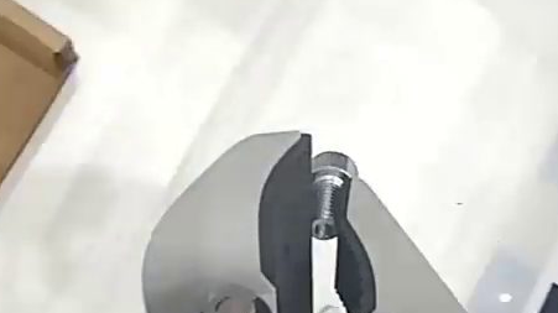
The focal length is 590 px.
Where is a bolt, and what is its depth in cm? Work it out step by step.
Location: (330, 171)
Opposite edges: (333, 237), (334, 153)
Apparent span = √((334 − 333)² + (237 − 153)²) = 84 px
Physical span ≈ 1.9 cm
Distance from the camera = focal length × physical span / apparent span = 590 × 1.9 / 84 = 13.3 cm
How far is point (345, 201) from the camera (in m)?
0.124
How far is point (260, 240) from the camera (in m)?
0.100
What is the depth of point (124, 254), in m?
0.332
